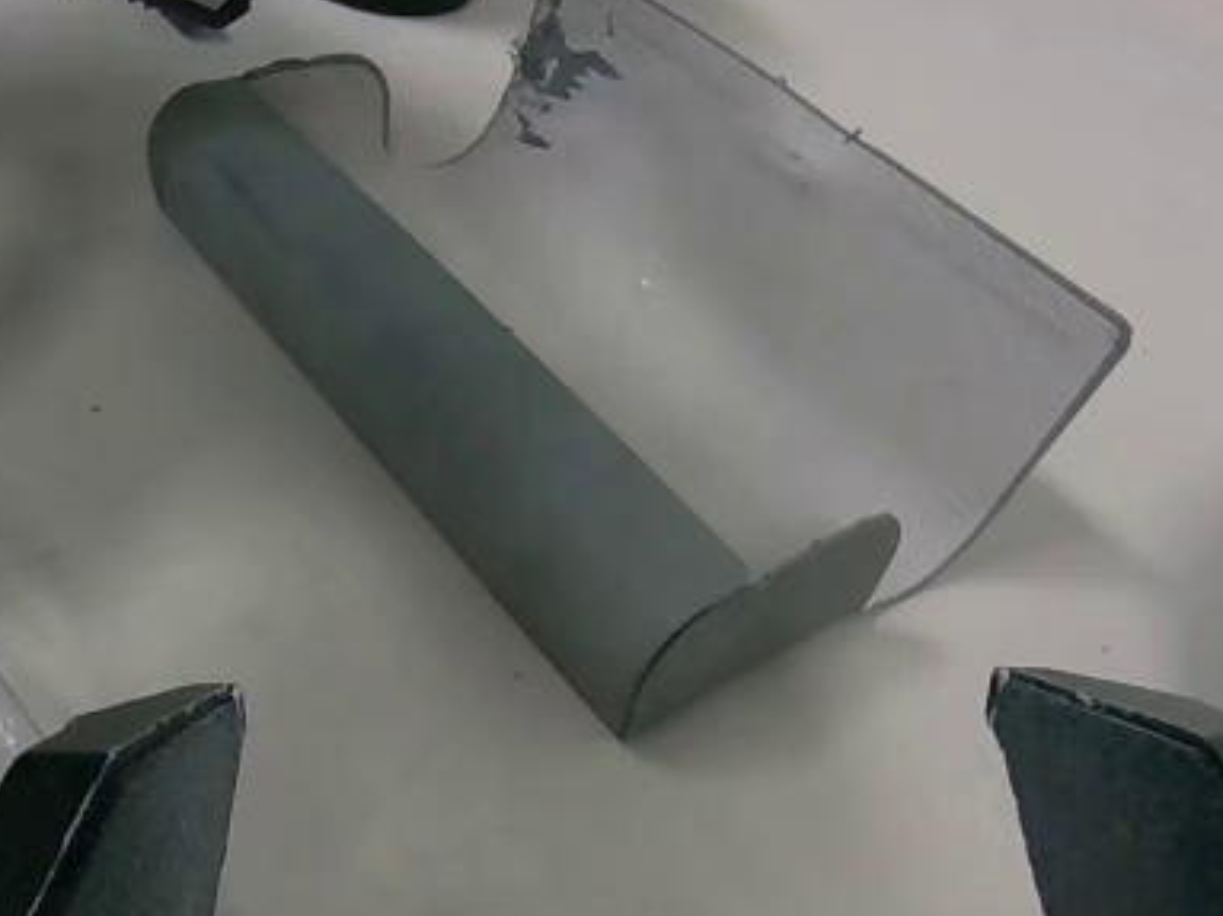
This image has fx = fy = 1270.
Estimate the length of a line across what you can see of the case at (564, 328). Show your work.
Real size ≈ 9.2 cm
Edges: (390, 480), (815, 113)
Size in pixels = √((815 - 390)² + (480 - 113)²) = 562 px
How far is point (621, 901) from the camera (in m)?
0.16
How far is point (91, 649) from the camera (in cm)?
17.0
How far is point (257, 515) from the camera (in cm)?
19.3
